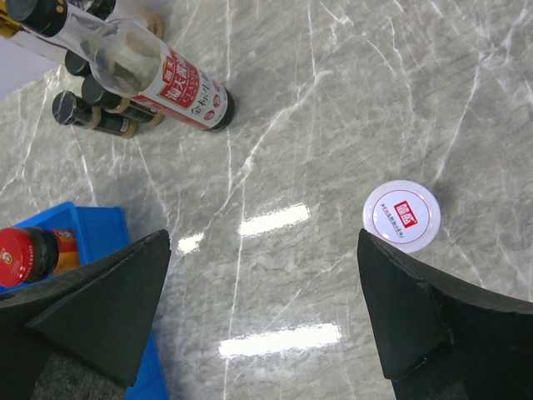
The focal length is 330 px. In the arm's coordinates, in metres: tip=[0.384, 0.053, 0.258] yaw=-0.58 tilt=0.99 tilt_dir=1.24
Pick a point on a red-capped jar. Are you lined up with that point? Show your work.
Red-capped jar: pixel (34, 253)
Going straight down, the gripper lands at: (345, 228)
Offset right in the picture ≈ -0.319 m
Offset up in the picture ≈ -0.029 m
Picture right, in the arm's axes = (cos(yaw), sin(yaw)) = (cos(-0.58), sin(-0.58)) = (0.836, -0.548)
Picture up, in the arm's axes = (-sin(yaw), cos(yaw)) = (0.548, 0.836)
Move = offset right × picture right + offset up × picture up = -0.319 × (0.836, -0.548) + (-0.029) × (0.548, 0.836) = (-0.283, 0.151) m
New position = tip + move = (0.384, 0.053) + (-0.283, 0.151) = (0.101, 0.204) m
Length of the move = √((-0.283)² + 0.151²) = 0.321 m
Lined up (within 0.02 m)? 0.321 ≥ 0.02, so no
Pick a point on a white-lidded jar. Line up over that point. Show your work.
White-lidded jar: pixel (402, 210)
Going straight down, the gripper lands at: (345, 228)
Offset right in the picture ≈ 0.062 m
Offset up in the picture ≈ 0.017 m
Picture right, in the arm's axes = (cos(yaw), sin(yaw)) = (cos(-0.58), sin(-0.58)) = (0.836, -0.548)
Picture up, in the arm's axes = (-sin(yaw), cos(yaw)) = (0.548, 0.836)
Move = offset right × picture right + offset up × picture up = 0.062 × (0.836, -0.548) + 0.017 × (0.548, 0.836) = (0.061, -0.020) m
New position = tip + move = (0.384, 0.053) + (0.061, -0.020) = (0.445, 0.033) m
Length of the move = √(0.061² + (-0.020)²) = 0.064 m
Already lined up (within 0.02 m)? 0.064 ≥ 0.02, so no
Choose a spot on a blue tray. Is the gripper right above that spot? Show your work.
Blue tray: pixel (98, 227)
Going straight down, the gripper lands at: (345, 228)
Offset right in the picture ≈ -0.316 m
Offset up in the picture ≈ 0.000 m
Picture right, in the arm's axes = (cos(yaw), sin(yaw)) = (cos(-0.58), sin(-0.58)) = (0.836, -0.548)
Picture up, in the arm's axes = (-sin(yaw), cos(yaw)) = (0.548, 0.836)
Move = offset right × picture right + offset up × picture up = -0.316 × (0.836, -0.548) + 0.000 × (0.548, 0.836) = (-0.264, 0.173) m
New position = tip + move = (0.384, 0.053) + (-0.264, 0.173) = (0.120, 0.226) m
Length of the move = √((-0.264)² + 0.173²) = 0.316 m
Lined up (within 0.02 m)? 0.316 ≥ 0.02, so no
